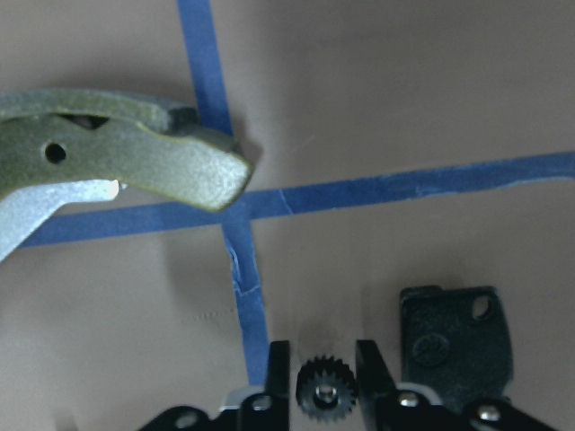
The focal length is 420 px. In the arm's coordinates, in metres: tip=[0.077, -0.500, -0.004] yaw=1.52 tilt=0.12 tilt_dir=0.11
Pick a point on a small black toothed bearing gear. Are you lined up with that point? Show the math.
Small black toothed bearing gear: pixel (325, 393)
Spot straight below the gripper: (322, 366)
Gap right in the image ≈ 0.000 m
Gap up in the image ≈ -0.003 m
Image right, in the arm's axes = (cos(yaw), sin(yaw)) = (cos(1.52), sin(1.52)) = (0.051, 0.999)
Image up, in the arm's axes = (-sin(yaw), cos(yaw)) = (-0.999, 0.051)
Move = gap right · image right + gap up · image up = 0.000 · (0.051, 0.999) + (-0.003) · (-0.999, 0.051) = (0.003, 0.000) m
Goal = tip + move = (0.077, -0.500) + (0.003, 0.000) = (0.080, -0.500) m
Length of the move = √(0.003² + 0.000²) = 0.003 m
Lined up (within 0.02 m)? 0.003 < 0.02, so yes
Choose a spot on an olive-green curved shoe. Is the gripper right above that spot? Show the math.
Olive-green curved shoe: pixel (136, 166)
Spot straight below the gripper: (322, 366)
Gap right in the image ≈ -0.056 m
Gap up in the image ≈ 0.080 m
Image right, in the arm's axes = (cos(yaw), sin(yaw)) = (cos(1.52), sin(1.52)) = (0.051, 0.999)
Image up, in the arm's axes = (-sin(yaw), cos(yaw)) = (-0.999, 0.051)
Move = gap right · image right + gap up · image up = -0.056 · (0.051, 0.999) + 0.080 · (-0.999, 0.051) = (-0.083, -0.052) m
Goal = tip + move = (0.077, -0.500) + (-0.083, -0.052) = (-0.006, -0.552) m
Length of the move = √((-0.083)² + (-0.052)²) = 0.098 m
Lined up (within 0.02 m)? 0.098 ≥ 0.02, so no
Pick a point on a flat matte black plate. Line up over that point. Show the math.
Flat matte black plate: pixel (456, 335)
Spot straight below the gripper: (322, 366)
Gap right in the image ≈ 0.048 m
Gap up in the image ≈ 0.014 m
Image right, in the arm's axes = (cos(yaw), sin(yaw)) = (cos(1.52), sin(1.52)) = (0.051, 0.999)
Image up, in the arm's axes = (-sin(yaw), cos(yaw)) = (-0.999, 0.051)
Move = gap right · image right + gap up · image up = 0.048 · (0.051, 0.999) + 0.014 · (-0.999, 0.051) = (-0.012, 0.049) m
Goal = tip + move = (0.077, -0.500) + (-0.012, 0.049) = (0.065, -0.451) m
Length of the move = √((-0.012)² + 0.049²) = 0.050 m
Lined up before moving (within 0.02 m)? 0.050 ≥ 0.02, so no
